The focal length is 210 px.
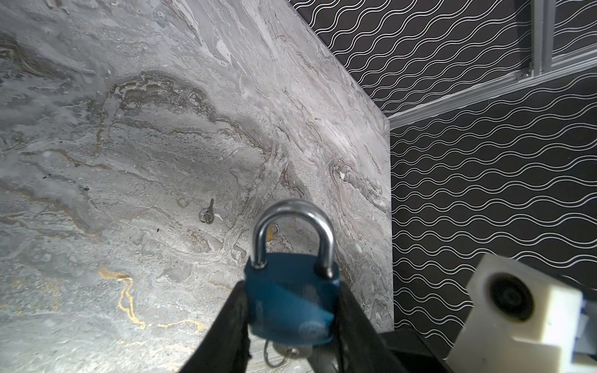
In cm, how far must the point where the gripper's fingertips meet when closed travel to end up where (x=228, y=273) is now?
23.1

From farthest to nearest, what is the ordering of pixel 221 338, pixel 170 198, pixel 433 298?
pixel 433 298
pixel 170 198
pixel 221 338

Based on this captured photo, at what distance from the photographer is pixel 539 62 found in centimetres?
52.6

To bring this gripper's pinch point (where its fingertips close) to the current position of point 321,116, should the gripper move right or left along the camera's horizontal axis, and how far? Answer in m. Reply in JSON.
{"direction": "right", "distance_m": 0.068}

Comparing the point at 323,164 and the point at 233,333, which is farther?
the point at 323,164

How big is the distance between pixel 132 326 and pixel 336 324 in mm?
243

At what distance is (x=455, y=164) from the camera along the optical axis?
0.652 m

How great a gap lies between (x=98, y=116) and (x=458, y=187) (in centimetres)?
81.6

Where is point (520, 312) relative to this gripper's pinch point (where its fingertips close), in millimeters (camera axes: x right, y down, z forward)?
(121, 17, 16)

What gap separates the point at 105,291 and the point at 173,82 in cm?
23.4

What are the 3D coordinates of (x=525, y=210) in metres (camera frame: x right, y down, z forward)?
(0.567, 0.083, 0.509)

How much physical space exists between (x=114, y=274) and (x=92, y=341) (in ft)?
0.175

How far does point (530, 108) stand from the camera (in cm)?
56.4

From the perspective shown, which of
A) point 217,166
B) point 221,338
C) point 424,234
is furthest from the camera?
point 424,234

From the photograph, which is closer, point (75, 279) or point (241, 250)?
point (75, 279)

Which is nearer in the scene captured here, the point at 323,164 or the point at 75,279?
the point at 75,279

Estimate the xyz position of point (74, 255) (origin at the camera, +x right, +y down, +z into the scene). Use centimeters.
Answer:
(-20.4, 7.1, 19.4)

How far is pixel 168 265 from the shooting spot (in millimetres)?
245

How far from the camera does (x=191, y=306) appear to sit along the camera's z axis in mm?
255

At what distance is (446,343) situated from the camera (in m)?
0.539

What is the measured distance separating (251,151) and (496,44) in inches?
26.90

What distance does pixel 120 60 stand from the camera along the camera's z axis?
0.240 m

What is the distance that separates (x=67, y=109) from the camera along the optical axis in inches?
8.06

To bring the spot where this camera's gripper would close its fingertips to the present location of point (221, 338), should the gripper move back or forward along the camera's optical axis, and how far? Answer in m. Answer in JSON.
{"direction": "back", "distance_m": 0.031}

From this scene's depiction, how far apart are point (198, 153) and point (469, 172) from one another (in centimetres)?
73.2

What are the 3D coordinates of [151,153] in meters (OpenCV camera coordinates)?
(-0.169, -0.024, 0.249)

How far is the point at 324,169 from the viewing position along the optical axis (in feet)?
1.573
